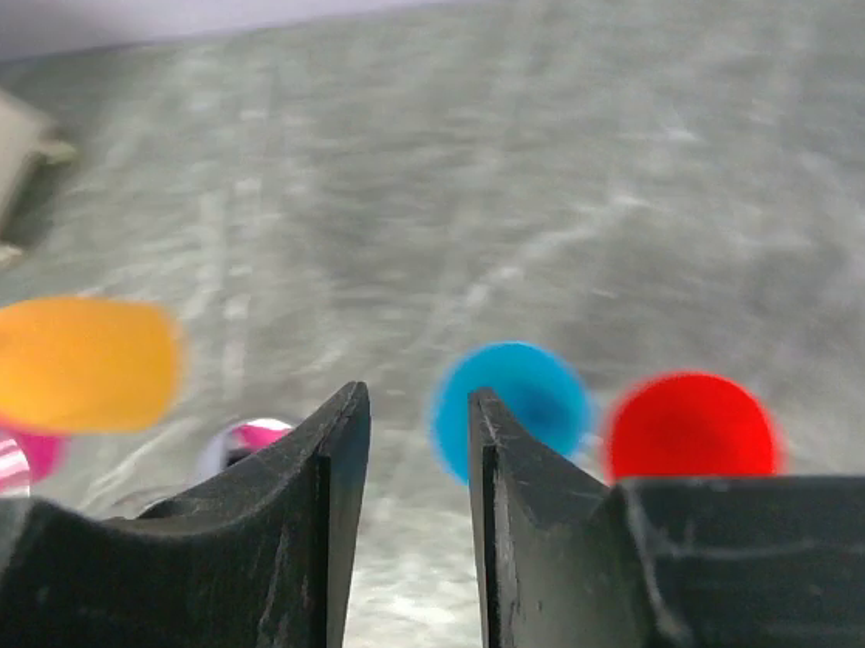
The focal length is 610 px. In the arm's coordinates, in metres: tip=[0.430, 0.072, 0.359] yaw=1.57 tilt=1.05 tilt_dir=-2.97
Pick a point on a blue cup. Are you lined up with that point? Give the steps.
Blue cup: pixel (531, 379)
Going straight down, the gripper lands at: (541, 400)
Gap right in the picture ≈ -0.005 m
Gap up in the picture ≈ 0.012 m
Picture right, in the arm's axes = (cos(yaw), sin(yaw)) = (cos(1.57), sin(1.57)) = (0.001, 1.000)
Picture up, in the arm's axes = (-sin(yaw), cos(yaw)) = (-1.000, 0.001)
Move = gap right * picture right + gap up * picture up = -0.005 * (0.001, 1.000) + 0.012 * (-1.000, 0.001) = (-0.012, -0.005) m
Goal = tip + move = (0.430, 0.072) + (-0.012, -0.005) = (0.418, 0.067) m
Length of the move = sqrt((-0.012)^2 + (-0.005)^2) = 0.013 m
Lined up (within 0.02 m)? 0.013 < 0.02, so yes
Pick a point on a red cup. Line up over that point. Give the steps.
Red cup: pixel (689, 424)
Going straight down, the gripper lands at: (541, 400)
Gap right in the picture ≈ 0.076 m
Gap up in the picture ≈ -0.012 m
Picture right, in the arm's axes = (cos(yaw), sin(yaw)) = (cos(1.57), sin(1.57)) = (0.001, 1.000)
Picture up, in the arm's axes = (-sin(yaw), cos(yaw)) = (-1.000, 0.001)
Move = gap right * picture right + gap up * picture up = 0.076 * (0.001, 1.000) + (-0.012) * (-1.000, 0.001) = (0.012, 0.076) m
Goal = tip + move = (0.430, 0.072) + (0.012, 0.076) = (0.442, 0.148) m
Length of the move = sqrt(0.012^2 + 0.076^2) = 0.077 m
Lined up to begin with (within 0.02 m)? 0.077 >= 0.02, so no
